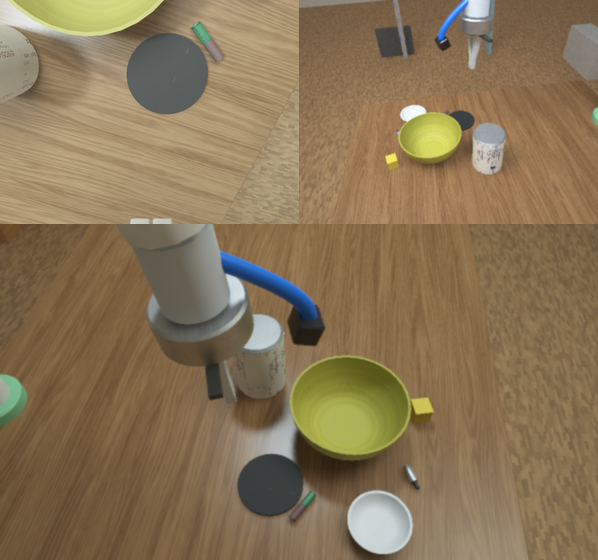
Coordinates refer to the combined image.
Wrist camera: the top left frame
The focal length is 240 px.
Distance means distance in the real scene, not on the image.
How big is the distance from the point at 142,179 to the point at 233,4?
22.1cm

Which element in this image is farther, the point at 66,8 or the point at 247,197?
the point at 247,197

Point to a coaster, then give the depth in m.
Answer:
(167, 73), 0.252 m

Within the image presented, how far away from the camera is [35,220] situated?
0.322m

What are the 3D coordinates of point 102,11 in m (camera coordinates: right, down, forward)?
(-0.043, -0.093, 0.218)

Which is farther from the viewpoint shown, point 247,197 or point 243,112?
point 247,197

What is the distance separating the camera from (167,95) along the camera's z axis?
260mm

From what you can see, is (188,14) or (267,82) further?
(267,82)

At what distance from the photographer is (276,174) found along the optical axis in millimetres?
1183

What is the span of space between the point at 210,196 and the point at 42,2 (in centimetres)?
28.5

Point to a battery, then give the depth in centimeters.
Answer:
(207,41), 23.5 centimeters

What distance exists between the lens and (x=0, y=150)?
0.289 metres

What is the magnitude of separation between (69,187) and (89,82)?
14.2 cm

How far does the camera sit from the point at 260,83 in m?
0.258

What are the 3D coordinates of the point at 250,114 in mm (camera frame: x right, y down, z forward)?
(115, 3, 270)

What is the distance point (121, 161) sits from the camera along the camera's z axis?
0.291 meters

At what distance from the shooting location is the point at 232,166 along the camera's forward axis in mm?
291

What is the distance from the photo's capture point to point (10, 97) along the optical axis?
22.5cm

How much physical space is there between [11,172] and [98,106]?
145 millimetres
